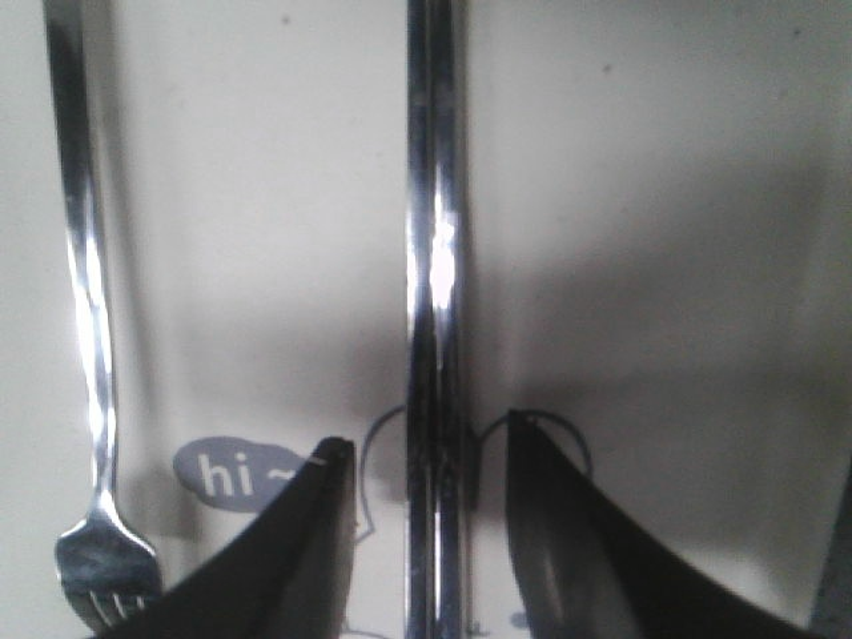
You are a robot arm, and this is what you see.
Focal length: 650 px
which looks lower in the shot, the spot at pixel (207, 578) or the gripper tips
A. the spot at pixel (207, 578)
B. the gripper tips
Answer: A
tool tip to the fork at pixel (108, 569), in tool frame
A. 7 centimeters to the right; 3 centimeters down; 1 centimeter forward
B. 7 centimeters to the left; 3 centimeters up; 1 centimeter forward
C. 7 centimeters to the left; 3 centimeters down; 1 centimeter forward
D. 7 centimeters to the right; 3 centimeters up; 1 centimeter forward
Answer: C
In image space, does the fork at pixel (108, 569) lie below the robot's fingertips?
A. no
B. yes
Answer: B
